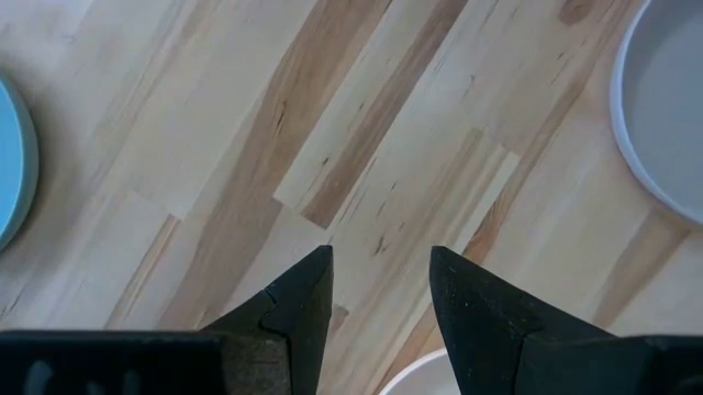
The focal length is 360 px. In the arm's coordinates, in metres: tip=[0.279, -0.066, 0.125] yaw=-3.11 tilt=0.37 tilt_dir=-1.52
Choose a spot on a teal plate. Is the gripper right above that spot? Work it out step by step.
Teal plate: at (18, 136)
Going straight down, the gripper lands at: (371, 232)
Offset right in the picture ≈ -0.245 m
Offset up in the picture ≈ 0.068 m
Picture right, in the arm's axes = (cos(yaw), sin(yaw)) = (cos(-3.11), sin(-3.11)) = (-1.000, -0.032)
Picture up, in the arm's axes = (-sin(yaw), cos(yaw)) = (0.032, -1.000)
Move = offset right × picture right + offset up × picture up = -0.245 × (-1.000, -0.032) + 0.068 × (0.032, -1.000) = (0.247, -0.060) m
Goal = tip + move = (0.279, -0.066) + (0.247, -0.060) = (0.526, -0.126) m
Length of the move = √(0.247² + (-0.060)²) = 0.254 m
Lined up (within 0.02 m)? 0.254 ≥ 0.02, so no
